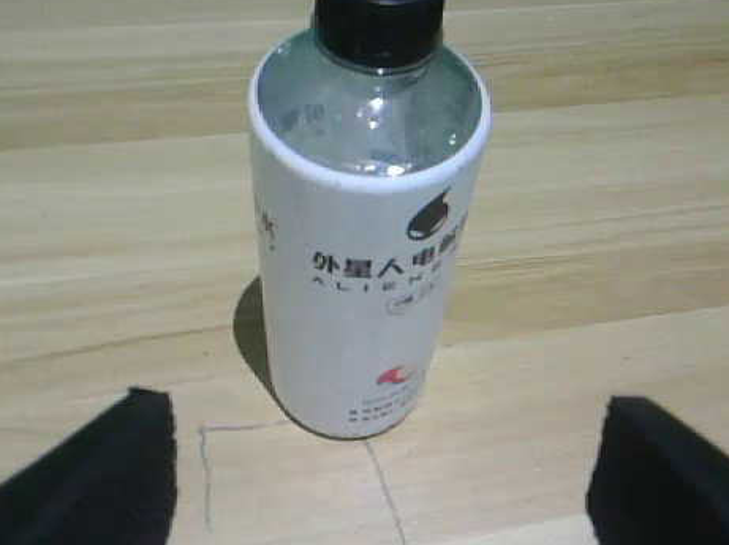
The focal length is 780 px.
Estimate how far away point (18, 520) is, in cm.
8.0
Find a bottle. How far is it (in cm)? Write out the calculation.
Location: (369, 244)
Edge pixels: (254, 189), (475, 179)
Apparent size = √((475 - 254)² + (189 - 179)²) = 221 px
Actual size ≈ 6.0 cm
Depth = focal length × actual size / apparent size = 780 × 6.0 / 221 = 21.2 cm
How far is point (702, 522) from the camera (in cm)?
8.9
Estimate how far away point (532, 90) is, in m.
0.449
